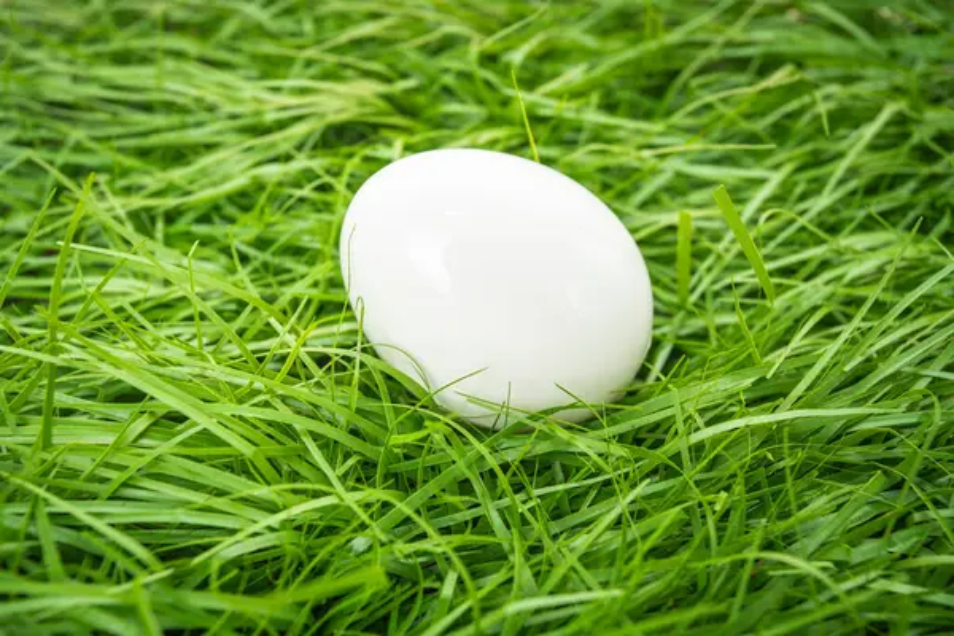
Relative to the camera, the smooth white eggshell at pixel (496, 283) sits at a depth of 18.7 centimeters.
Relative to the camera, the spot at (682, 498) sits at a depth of 18.5 centimeters.
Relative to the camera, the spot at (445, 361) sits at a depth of 19.1 centimeters.
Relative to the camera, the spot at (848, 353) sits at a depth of 19.9 centimeters.
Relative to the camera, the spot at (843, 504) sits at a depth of 18.7 centimeters.
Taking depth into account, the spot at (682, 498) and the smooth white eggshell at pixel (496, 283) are 4.7 centimeters apart.
